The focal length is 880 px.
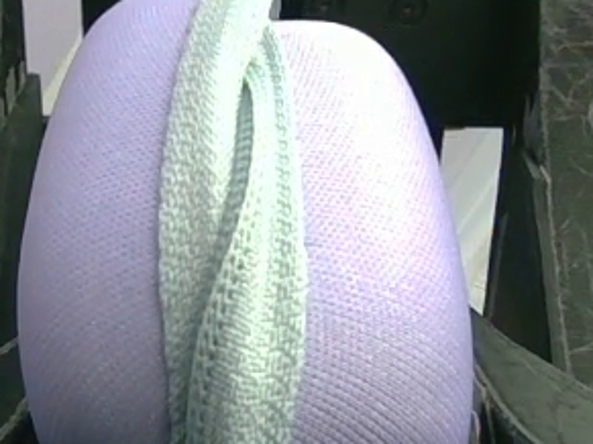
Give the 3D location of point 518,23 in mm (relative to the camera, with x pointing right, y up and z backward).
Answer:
(40, 36, -156)

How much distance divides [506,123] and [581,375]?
53mm

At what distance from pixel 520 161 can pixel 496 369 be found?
6.1 cm

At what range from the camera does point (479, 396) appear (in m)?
0.090

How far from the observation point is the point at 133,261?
0.077 m

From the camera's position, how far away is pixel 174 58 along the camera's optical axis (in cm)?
8.7

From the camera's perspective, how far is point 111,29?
93 millimetres

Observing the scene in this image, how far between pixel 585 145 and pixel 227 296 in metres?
0.089

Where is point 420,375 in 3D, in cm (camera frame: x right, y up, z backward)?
(1.1, -1.3, -7.6)

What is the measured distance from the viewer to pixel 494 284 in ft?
0.531

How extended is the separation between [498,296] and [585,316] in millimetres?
25

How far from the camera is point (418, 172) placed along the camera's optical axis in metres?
0.085

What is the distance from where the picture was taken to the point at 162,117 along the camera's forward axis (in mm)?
83

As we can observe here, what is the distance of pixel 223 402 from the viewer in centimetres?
7.3

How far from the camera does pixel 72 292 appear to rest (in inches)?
3.05

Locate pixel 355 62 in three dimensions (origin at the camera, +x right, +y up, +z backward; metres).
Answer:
(0.006, 0.016, -0.089)

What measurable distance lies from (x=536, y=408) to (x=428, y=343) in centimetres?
1.5
